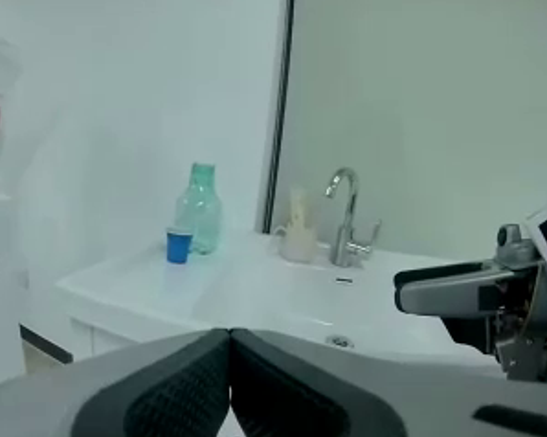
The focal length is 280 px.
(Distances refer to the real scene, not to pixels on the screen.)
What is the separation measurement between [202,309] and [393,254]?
653 millimetres

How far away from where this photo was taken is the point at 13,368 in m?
0.69

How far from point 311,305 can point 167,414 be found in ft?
1.45

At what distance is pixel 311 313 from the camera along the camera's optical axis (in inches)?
18.06

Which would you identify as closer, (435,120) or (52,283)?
(435,120)

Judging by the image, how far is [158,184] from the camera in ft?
2.82

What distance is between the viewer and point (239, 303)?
1.472 ft

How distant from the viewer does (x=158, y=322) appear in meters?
0.34

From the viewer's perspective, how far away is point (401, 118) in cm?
89.7

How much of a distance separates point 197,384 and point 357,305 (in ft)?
1.60

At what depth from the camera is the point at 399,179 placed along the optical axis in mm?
921

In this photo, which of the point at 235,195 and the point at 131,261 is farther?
the point at 235,195

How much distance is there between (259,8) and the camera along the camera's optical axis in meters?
0.75

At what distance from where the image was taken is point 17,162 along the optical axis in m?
0.94

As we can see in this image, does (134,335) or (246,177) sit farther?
(246,177)

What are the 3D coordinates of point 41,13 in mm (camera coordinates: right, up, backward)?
(-1094, 994, -842)

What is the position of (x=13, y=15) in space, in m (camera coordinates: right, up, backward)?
(-1.368, 1.096, -0.863)

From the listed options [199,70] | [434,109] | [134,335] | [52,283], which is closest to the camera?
[134,335]

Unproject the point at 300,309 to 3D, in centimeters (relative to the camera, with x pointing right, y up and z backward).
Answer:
(4.7, -15.4, -46.6)

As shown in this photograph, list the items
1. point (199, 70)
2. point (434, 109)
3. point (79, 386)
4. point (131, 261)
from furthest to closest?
point (434, 109) → point (199, 70) → point (131, 261) → point (79, 386)

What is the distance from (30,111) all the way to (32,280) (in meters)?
0.80

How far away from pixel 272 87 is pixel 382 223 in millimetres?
578
